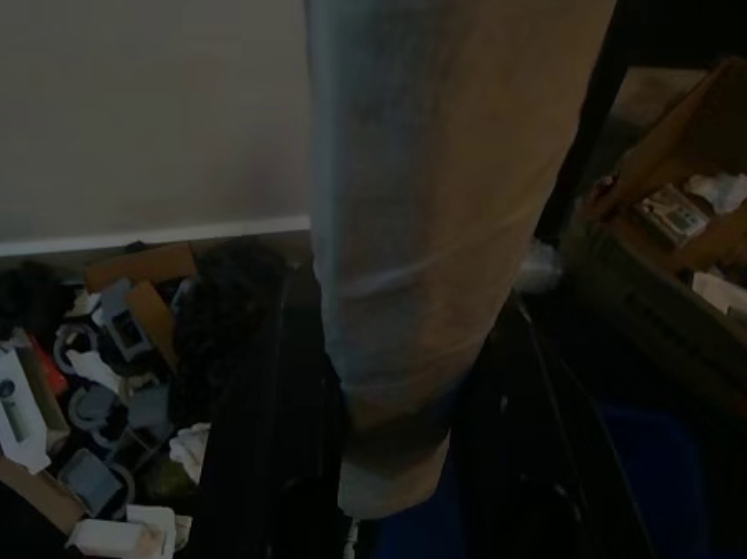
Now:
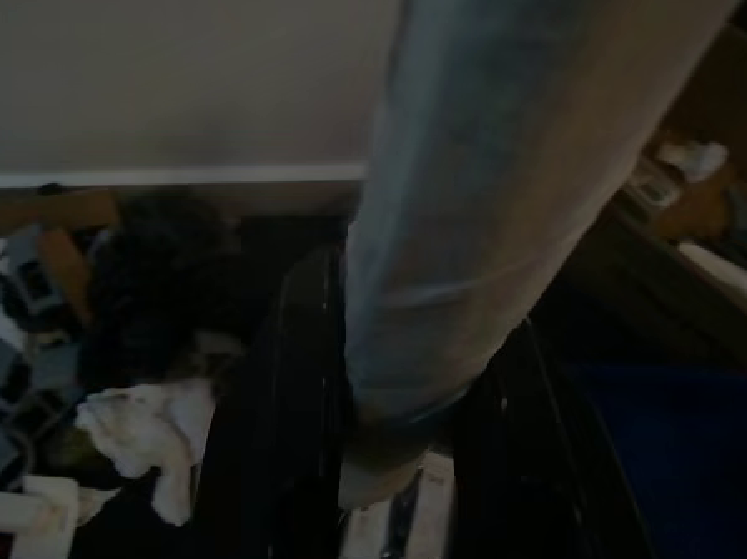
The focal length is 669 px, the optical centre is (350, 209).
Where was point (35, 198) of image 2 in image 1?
[124, 256]
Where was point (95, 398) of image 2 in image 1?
[185, 432]
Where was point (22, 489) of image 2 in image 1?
[126, 518]
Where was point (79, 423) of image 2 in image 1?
[173, 455]
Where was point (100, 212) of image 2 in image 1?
[180, 264]
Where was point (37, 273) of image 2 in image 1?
[128, 323]
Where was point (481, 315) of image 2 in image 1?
on the gripper
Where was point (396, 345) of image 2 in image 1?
on the gripper
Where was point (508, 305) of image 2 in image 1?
on the gripper
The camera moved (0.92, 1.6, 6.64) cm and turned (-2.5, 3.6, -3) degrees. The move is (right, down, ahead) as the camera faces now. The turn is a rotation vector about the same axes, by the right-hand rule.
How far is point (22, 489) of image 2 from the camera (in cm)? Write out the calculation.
In image 1: (126, 518)
Lens distortion: small
Without the rotation = (126, 518) rotated by (2.5, -3.6, 3) degrees = (68, 477)
Shift in x = 68 - 22 = 46 px
Pixels from centre = 68 - 350 = -282 px
Depth = (focal length · move right - pixels from centre · move ahead) / shift = (669 · 0.92 - (-282) · 6.64) / 46 = (615.48 - (-1872.48)) / 46 = 2487.96 / 46 = 54.1 cm
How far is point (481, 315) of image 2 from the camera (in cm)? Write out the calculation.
In image 1: it moves with the camera, so can't triangulate
Estimated depth ≈ 6.2 cm
